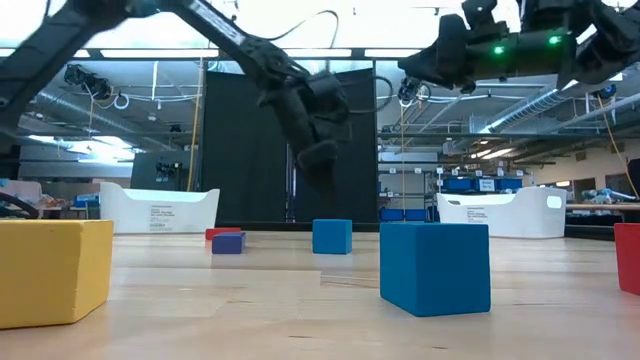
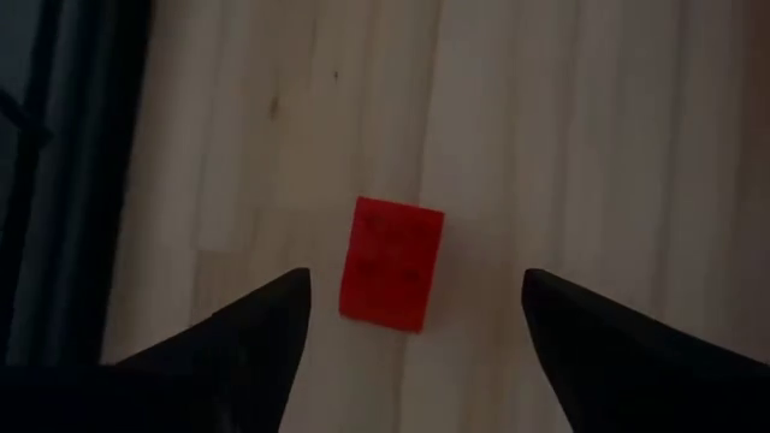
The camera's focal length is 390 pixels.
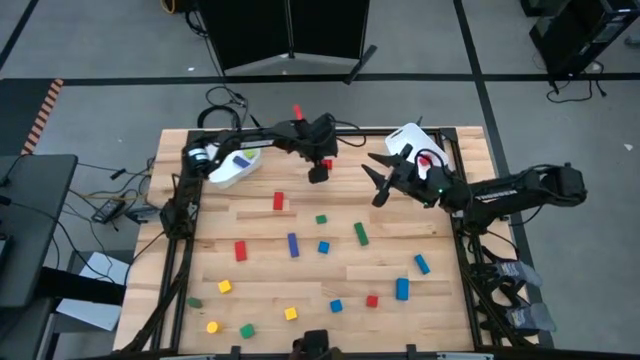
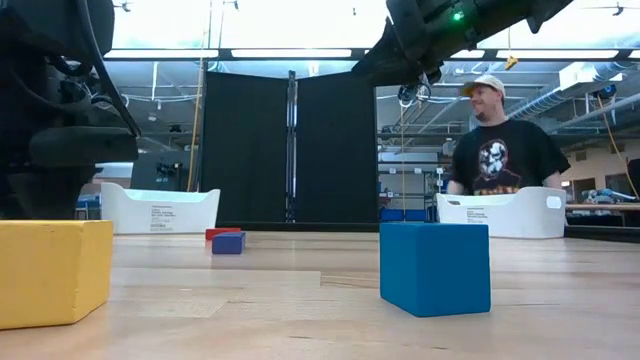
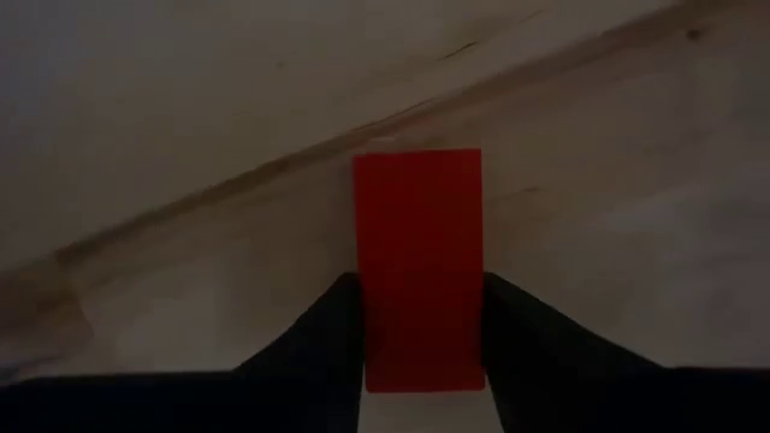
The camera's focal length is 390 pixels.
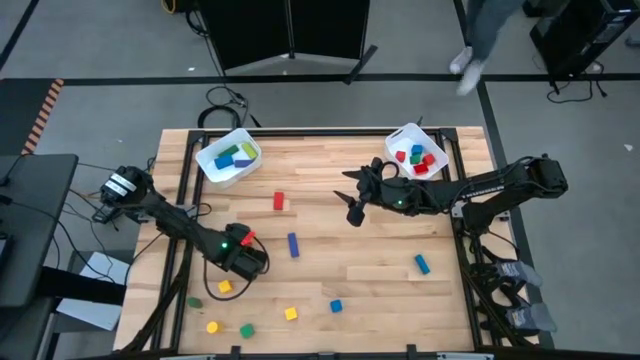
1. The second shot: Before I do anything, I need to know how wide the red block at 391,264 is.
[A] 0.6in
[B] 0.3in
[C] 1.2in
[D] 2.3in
C
